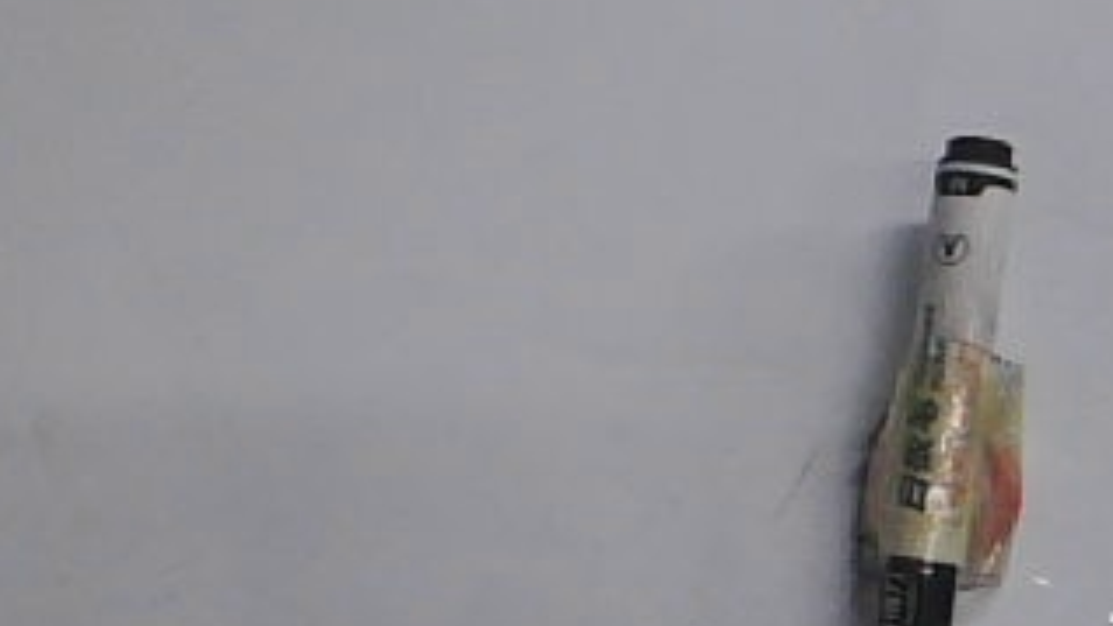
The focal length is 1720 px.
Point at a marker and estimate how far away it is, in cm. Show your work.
Pixel: (925, 508)
Edge pixels: (875, 499), (975, 512)
Size in pixels = sqrt((975 - 875)^2 + (512 - 499)^2) = 101 px
Real size: about 1.9 cm
Depth = focal length * real size / size in pixels = 1720 * 1.9 / 101 = 32.4 cm
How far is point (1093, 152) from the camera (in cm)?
35.0
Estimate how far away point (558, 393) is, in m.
0.343
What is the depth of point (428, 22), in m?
0.354
